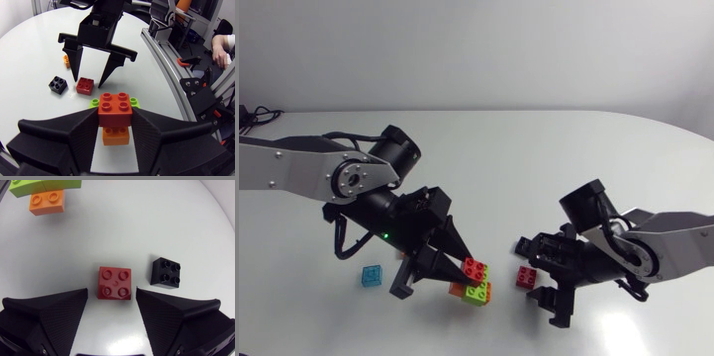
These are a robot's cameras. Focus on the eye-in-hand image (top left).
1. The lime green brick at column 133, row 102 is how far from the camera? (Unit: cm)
Its depth is about 13.0 cm.
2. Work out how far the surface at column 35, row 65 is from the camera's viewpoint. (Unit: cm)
Roughly 26.5 cm.
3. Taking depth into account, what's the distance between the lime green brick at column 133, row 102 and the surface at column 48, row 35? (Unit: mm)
Roughly 450 mm.
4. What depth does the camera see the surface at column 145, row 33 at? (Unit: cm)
That's 38.0 cm.
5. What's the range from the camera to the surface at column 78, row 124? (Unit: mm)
Its depth is about 52 mm.
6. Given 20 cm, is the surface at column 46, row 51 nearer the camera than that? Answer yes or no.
no
